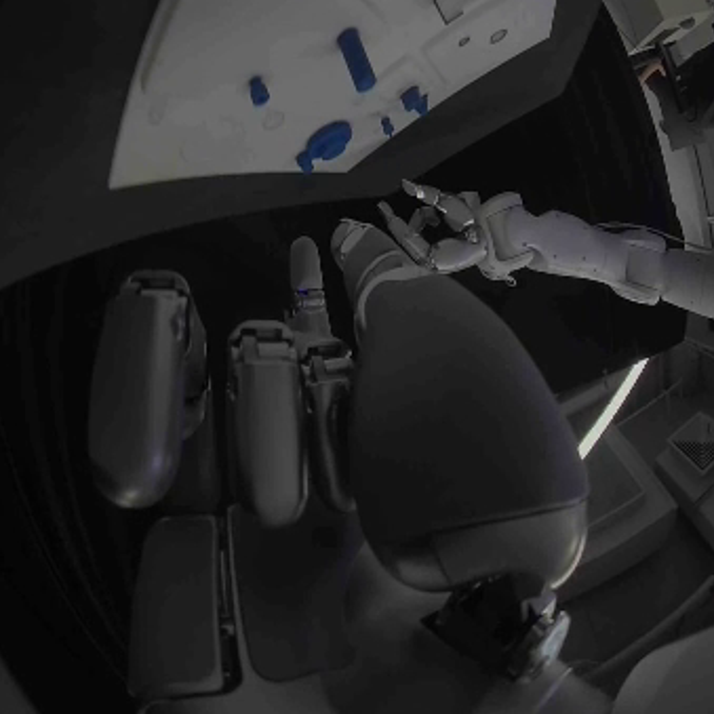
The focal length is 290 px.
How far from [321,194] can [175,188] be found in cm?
33.5

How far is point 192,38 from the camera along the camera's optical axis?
0.096 m

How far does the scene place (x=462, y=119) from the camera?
45.9cm

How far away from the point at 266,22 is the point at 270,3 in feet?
0.041

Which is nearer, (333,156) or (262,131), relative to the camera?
(262,131)

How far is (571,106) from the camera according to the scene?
0.824 meters

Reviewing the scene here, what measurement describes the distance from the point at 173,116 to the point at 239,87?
2.29 inches

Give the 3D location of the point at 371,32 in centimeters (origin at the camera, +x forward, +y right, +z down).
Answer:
(15.3, 0.9, -19.4)

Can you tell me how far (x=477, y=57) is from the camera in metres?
0.240

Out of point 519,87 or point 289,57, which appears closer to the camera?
point 289,57

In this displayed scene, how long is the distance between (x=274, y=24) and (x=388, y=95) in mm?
198

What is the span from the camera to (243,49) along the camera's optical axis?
0.401 ft

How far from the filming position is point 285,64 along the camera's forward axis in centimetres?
15.2

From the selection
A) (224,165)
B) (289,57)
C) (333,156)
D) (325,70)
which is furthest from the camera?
(333,156)

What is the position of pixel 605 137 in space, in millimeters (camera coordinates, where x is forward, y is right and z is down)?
(839, 1198, -792)

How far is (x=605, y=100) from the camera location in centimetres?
77.3

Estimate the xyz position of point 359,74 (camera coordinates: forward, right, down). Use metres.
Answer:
(0.152, 0.000, -0.153)

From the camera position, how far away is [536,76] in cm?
35.3

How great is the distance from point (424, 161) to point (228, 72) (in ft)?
2.086

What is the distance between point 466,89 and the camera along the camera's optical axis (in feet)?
1.093

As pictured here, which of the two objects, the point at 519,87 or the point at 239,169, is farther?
the point at 519,87

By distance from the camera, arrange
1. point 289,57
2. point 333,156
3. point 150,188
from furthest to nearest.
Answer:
point 333,156
point 150,188
point 289,57

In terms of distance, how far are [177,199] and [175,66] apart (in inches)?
7.64
